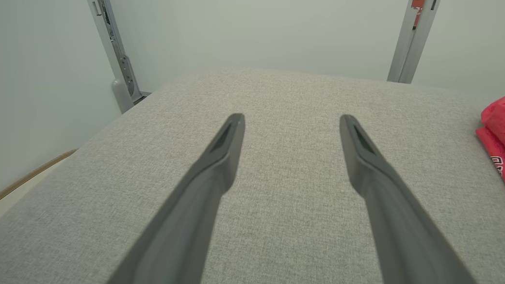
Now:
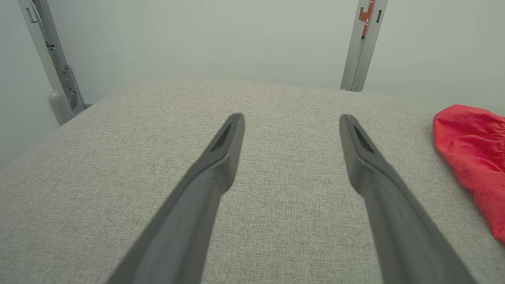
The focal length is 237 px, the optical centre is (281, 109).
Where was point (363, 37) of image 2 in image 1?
[415, 26]
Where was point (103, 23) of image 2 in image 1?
[157, 16]
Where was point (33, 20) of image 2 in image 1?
[98, 13]
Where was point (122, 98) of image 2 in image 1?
[181, 86]
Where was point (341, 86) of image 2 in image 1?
[388, 77]
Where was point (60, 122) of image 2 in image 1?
[120, 108]
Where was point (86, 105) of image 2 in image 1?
[142, 93]
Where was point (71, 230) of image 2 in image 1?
[149, 205]
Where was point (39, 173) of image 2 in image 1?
[115, 152]
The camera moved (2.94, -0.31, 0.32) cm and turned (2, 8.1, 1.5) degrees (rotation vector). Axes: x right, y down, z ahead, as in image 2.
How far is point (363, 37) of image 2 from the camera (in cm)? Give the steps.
Match in image 1: (415, 26)
Lens distortion: small
With the camera's turn undone = (415, 26) rotated by (-2, -8.1, -1.5) degrees = (371, 37)
Disparity in x = 371 - 363 = 8 px, too small to triangulate
Estimated depth ≈ 71.7 cm
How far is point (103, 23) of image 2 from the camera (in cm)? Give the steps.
Match in image 1: (157, 16)
Lens distortion: small
With the camera's turn undone = (157, 16) rotated by (-2, -8.1, -1.5) degrees = (110, 21)
Disparity in x = 110 - 103 = 7 px, too small to triangulate
Estimated depth ≈ 72.8 cm
